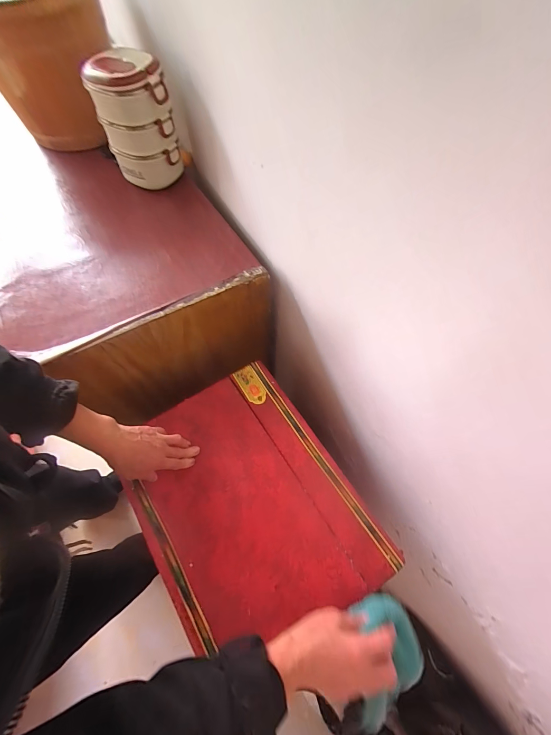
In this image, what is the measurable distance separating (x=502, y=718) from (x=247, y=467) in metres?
0.708

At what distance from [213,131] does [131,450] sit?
1001mm

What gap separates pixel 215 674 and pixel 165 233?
2.454ft

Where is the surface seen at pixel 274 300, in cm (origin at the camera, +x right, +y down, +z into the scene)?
(-0.3, -14.9, 68.5)

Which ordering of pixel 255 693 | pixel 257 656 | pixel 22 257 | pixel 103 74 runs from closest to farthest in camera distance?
1. pixel 255 693
2. pixel 257 656
3. pixel 103 74
4. pixel 22 257

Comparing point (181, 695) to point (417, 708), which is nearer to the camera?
point (181, 695)

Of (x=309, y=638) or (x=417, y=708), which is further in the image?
(x=417, y=708)

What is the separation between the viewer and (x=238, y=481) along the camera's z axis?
0.564m

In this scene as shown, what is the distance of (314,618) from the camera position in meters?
0.388

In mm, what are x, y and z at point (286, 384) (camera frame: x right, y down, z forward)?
(32, 47, 859)

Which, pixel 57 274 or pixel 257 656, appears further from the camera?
pixel 57 274

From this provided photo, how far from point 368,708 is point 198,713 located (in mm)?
243

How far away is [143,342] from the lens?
592 millimetres

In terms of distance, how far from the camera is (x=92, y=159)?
802mm

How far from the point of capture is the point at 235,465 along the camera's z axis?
0.578 metres

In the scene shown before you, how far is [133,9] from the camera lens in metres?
0.790

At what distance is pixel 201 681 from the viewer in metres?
0.313

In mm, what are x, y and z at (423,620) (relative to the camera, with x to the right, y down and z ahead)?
(364, 625, 758)

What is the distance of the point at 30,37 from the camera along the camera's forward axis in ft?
2.125

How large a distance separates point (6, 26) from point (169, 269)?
23.65 inches

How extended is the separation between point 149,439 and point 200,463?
115 mm

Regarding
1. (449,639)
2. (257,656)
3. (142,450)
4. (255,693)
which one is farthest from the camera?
(449,639)

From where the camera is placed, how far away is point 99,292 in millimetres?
614
